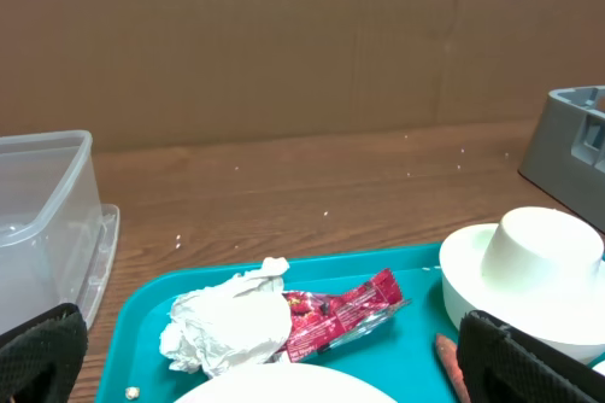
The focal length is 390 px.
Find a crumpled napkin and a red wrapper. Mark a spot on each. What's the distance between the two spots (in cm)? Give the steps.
Crumpled napkin: at (227, 323), depth ≈ 25.4 cm
Red wrapper: at (339, 316), depth ≈ 27.9 cm
Offset in the image plane ≈ 7.7 cm
Depth offset = 27.9 − 25.4 = 2.5 cm
Total distance = √(offset in the image plane² + depth offset²) = √(7.7² + 2.5²) = 8.1 cm
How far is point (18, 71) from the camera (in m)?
0.530
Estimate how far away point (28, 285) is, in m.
0.265
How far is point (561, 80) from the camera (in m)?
0.632
